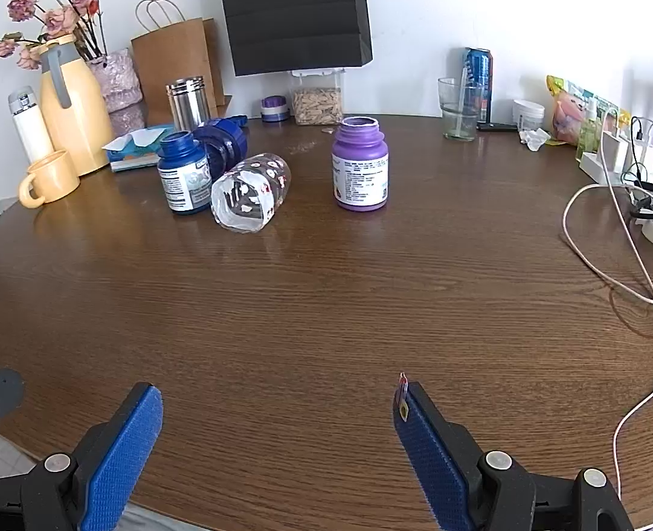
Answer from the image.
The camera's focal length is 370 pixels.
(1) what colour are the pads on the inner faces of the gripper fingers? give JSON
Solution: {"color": "blue"}
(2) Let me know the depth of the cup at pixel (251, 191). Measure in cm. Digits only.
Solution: 37.9
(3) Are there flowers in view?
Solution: Yes, top left
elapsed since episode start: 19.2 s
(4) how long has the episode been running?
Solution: It has been running for 19.2 s.
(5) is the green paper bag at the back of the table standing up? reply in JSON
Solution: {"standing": true, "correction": "the paper bag is brown, not green"}
